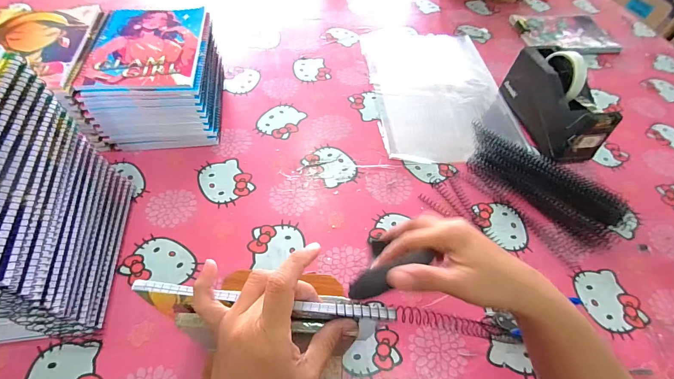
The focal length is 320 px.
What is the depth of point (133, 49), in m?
0.468
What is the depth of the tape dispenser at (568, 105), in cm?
54.8
